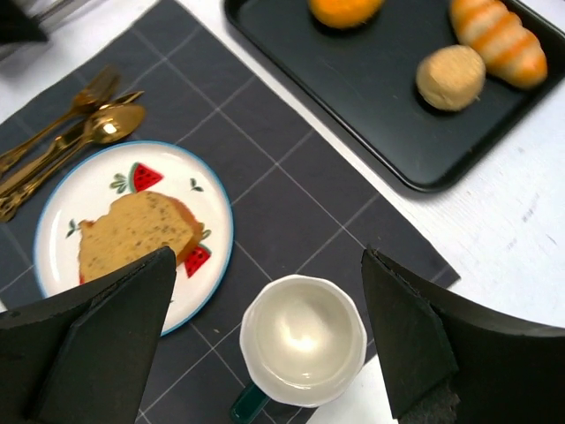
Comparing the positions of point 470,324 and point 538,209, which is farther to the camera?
point 538,209

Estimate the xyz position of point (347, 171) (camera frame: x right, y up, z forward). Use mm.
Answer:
(68, 48, 364)

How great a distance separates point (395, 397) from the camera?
0.108 m

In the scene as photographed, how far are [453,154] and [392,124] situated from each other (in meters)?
0.071

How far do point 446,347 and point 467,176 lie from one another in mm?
330

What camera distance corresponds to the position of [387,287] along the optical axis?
0.381ft

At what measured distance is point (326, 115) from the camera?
15.06 inches

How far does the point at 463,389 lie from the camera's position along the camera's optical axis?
70mm

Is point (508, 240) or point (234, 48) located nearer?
point (508, 240)

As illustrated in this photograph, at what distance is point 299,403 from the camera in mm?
219

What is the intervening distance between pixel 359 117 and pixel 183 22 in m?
0.249

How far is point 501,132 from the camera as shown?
0.346 meters

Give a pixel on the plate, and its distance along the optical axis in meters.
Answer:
(97, 191), 0.373 meters

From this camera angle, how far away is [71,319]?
0.245 ft

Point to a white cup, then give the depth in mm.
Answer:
(303, 340), 261 mm

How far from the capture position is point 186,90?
0.401 metres

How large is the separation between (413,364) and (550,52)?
43.6 centimetres

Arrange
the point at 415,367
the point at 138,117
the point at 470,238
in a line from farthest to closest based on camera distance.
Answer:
the point at 138,117 > the point at 470,238 > the point at 415,367

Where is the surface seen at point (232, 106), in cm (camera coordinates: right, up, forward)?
(-5.7, 12.6, 39.3)
